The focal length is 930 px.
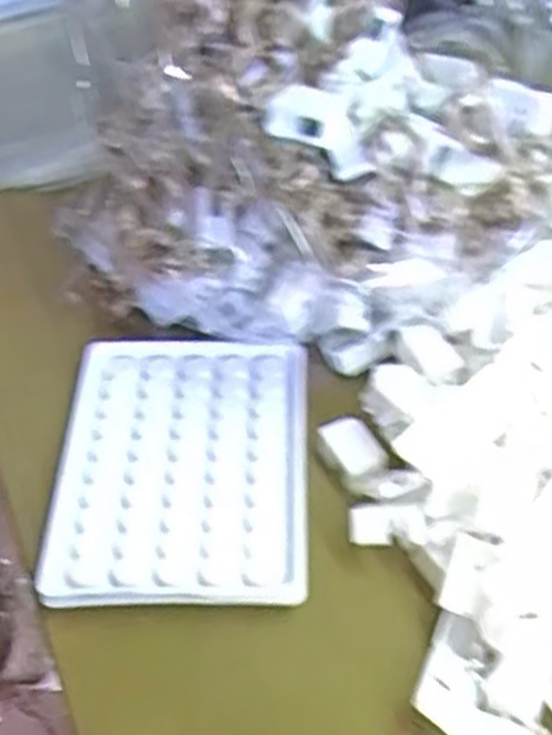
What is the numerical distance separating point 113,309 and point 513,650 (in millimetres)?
231

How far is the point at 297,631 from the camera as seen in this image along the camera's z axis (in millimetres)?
327

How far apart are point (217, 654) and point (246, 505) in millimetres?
58

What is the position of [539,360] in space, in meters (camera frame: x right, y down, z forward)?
(0.102, -0.002, 0.360)

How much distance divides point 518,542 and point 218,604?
10.7 cm

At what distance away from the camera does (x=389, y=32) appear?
387mm

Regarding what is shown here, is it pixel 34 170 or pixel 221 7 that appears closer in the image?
pixel 221 7

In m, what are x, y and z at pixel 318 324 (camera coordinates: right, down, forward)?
(0.018, -0.018, 0.395)

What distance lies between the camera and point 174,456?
0.373 m

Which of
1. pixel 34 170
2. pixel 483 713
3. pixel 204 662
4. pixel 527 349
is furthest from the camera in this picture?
pixel 34 170

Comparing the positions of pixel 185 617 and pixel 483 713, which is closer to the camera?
pixel 483 713

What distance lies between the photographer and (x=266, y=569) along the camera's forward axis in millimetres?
334

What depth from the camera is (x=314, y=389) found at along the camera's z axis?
0.402 metres

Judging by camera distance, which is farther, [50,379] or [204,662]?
[50,379]

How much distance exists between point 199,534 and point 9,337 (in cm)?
15.6

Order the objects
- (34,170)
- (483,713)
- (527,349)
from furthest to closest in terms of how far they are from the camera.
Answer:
(34,170), (527,349), (483,713)

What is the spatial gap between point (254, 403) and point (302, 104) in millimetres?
119

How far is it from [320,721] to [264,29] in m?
0.261

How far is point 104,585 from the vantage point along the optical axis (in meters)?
0.331

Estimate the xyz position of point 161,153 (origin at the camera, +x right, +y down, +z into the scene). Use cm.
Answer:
(-4.6, -8.5, 38.2)

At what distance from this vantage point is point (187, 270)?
0.395 metres

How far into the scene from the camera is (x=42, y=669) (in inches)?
14.99

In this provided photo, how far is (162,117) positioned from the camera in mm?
369
